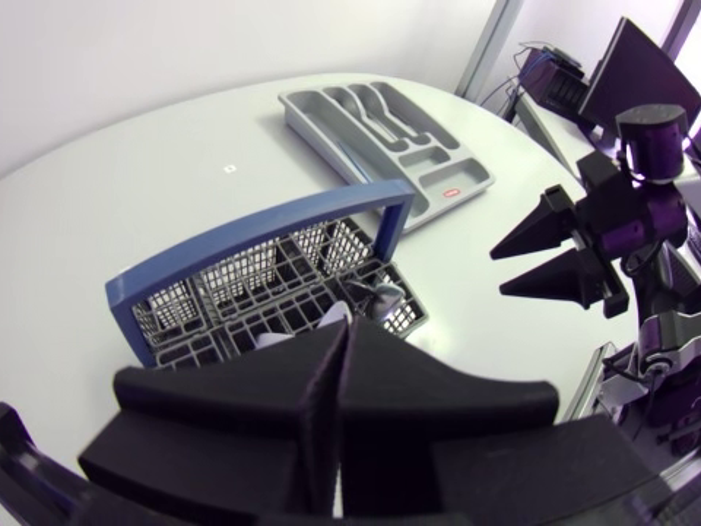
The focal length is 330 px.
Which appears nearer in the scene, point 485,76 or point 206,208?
point 206,208

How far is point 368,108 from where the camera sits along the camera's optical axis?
0.667 meters

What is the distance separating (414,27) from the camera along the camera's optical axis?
0.824 metres

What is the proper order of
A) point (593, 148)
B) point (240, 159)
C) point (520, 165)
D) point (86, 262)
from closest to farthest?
point (86, 262), point (240, 159), point (520, 165), point (593, 148)

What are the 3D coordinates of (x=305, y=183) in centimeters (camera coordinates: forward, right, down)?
(50.7, -7.1, -12.4)

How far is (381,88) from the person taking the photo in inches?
27.06

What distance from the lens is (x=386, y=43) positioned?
0.822 metres

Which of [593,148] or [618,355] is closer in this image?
[618,355]

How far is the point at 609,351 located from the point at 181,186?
0.714m

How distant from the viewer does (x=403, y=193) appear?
0.723 feet

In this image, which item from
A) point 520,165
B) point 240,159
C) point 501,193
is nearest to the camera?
point 240,159

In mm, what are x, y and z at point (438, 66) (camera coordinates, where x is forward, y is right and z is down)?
(1059, 331, -738)

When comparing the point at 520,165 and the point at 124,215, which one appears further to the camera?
the point at 520,165

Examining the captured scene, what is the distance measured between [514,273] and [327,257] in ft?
1.140

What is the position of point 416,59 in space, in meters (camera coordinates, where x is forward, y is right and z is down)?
(0.956, 0.223, -0.690)

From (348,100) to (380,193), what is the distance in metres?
0.503

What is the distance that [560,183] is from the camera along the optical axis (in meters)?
0.726

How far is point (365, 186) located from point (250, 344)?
0.139 m

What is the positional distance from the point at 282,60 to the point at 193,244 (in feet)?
2.313

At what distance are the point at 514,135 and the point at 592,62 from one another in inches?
53.24

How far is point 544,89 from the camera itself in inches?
40.13

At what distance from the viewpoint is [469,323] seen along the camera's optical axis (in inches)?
16.62

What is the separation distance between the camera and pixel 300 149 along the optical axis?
55.4cm
